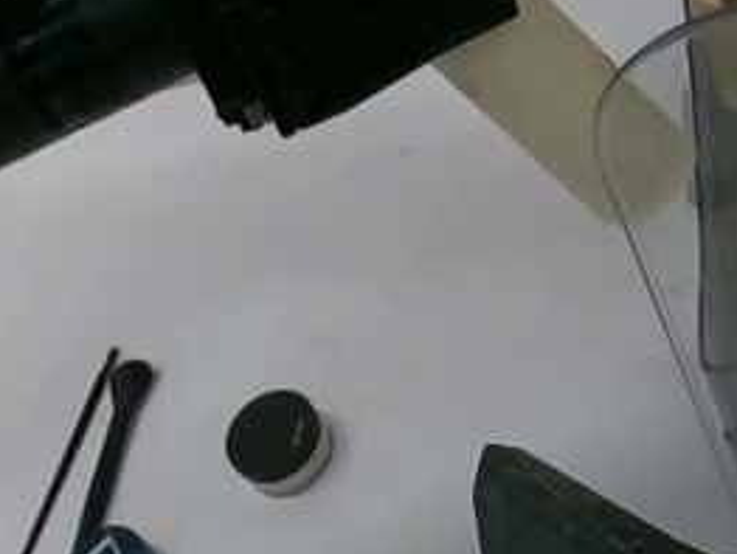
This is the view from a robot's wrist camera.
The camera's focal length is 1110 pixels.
The distance between the lens and pixel x=187, y=504 is seventy centimetres.
From the viewpoint of this photo, pixel x=493, y=397 is sixty-six centimetres away.
The direct distance between pixel x=493, y=397 and pixel x=187, y=504 works out to twenty-one centimetres.
The range from the camera to pixel x=279, y=212 is eighty-four centimetres.
Pixel x=77, y=316 is at a depth of eighty-six centimetres.
Pixel x=364, y=175 is at a depth of eighty-three centimetres.
In the comparison between pixel x=502, y=288 and pixel x=676, y=409, the closer to the camera is pixel x=676, y=409.
The vector from pixel x=502, y=288 to pixel x=279, y=212 has a length of twenty-one centimetres.
